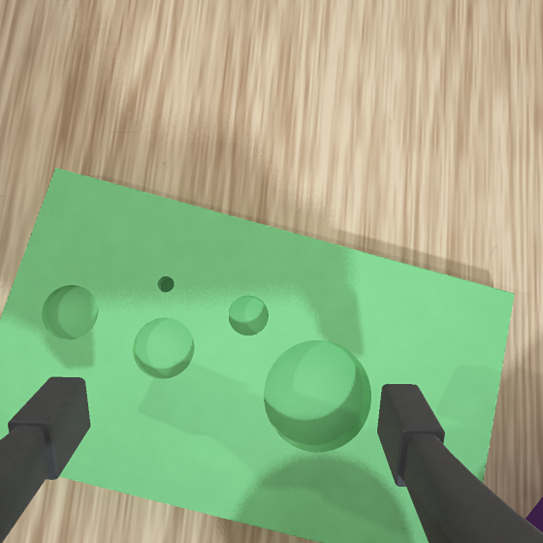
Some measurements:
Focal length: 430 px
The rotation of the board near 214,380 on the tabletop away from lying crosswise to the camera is 15 deg.
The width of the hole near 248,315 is 1.5 centimetres.
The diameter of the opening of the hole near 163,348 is 2.2 centimetres.
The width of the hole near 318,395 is 3.9 centimetres.
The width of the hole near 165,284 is 0.6 centimetres.
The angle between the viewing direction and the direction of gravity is 10 deg.
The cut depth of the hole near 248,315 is 0.6 centimetres.
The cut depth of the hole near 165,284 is 0.6 centimetres.
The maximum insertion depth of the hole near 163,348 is 0.4 centimetres.
